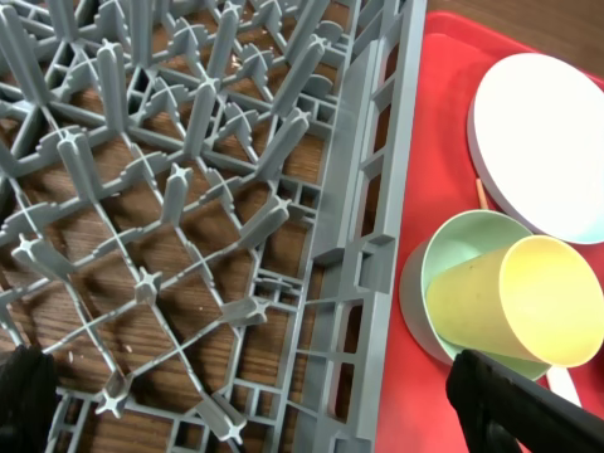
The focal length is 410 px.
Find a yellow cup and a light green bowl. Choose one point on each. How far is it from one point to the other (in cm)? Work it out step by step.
Yellow cup: pixel (515, 302), depth: about 23.7 cm
Light green bowl: pixel (478, 232), depth: about 31.1 cm
Gap across the image: about 4.4 cm
Depth gap = 31.1 - 23.7 = 7.4 cm
Distance = sqrt(gap across the image^2 + depth gap^2) = sqrt(4.4^2 + 7.4^2) = 8.6 cm
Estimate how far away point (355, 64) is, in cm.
31.5
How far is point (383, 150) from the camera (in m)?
0.233
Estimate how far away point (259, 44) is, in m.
0.330
